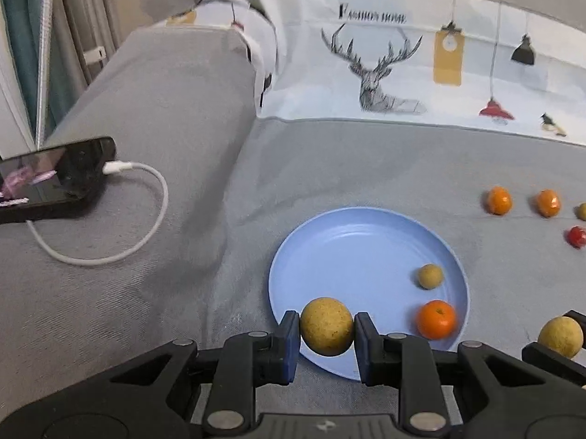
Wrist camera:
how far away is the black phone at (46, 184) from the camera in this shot 19 cm
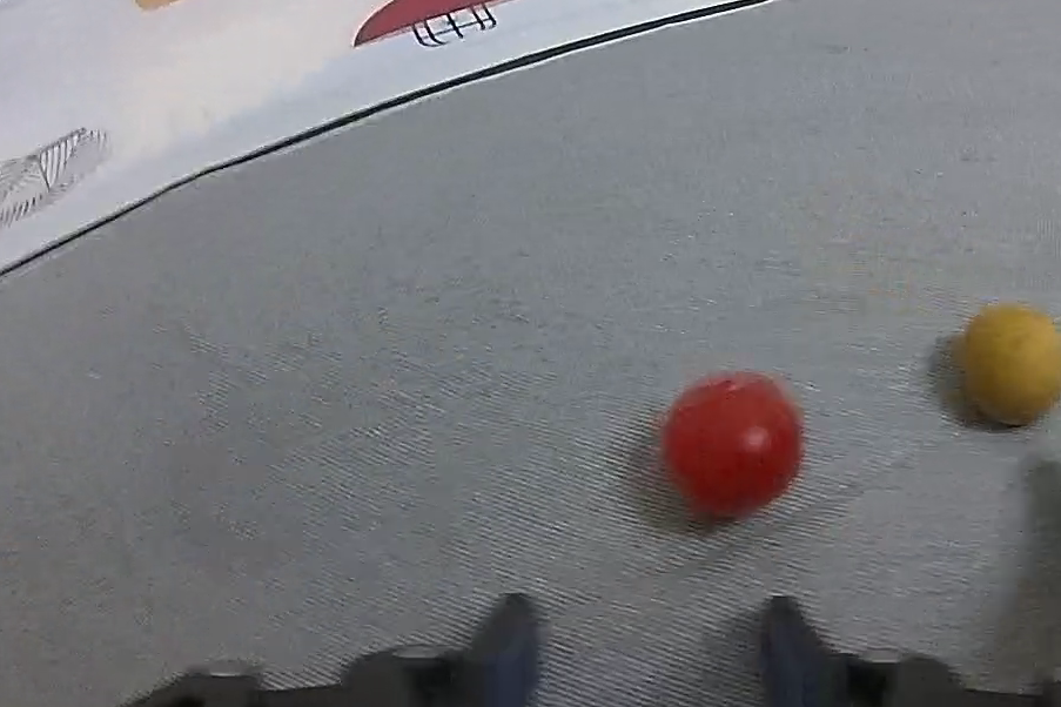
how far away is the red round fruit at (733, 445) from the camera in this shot 18 cm
